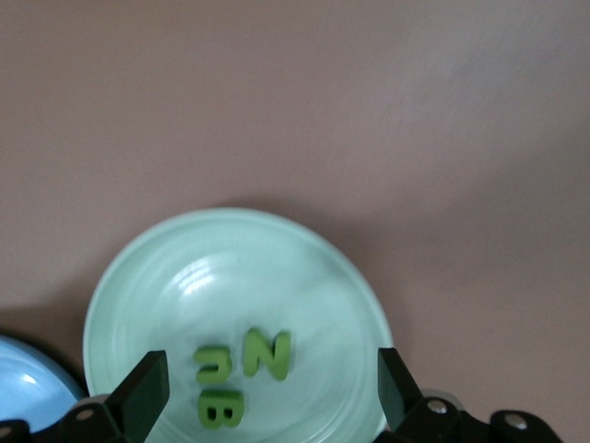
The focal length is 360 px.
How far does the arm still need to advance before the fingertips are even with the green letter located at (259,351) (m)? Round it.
0.07 meters
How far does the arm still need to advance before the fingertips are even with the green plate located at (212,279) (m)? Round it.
0.08 meters
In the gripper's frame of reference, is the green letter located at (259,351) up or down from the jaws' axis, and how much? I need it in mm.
34 millimeters down
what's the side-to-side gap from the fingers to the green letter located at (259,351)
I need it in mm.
14 millimeters left
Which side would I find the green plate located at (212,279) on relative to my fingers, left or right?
Left
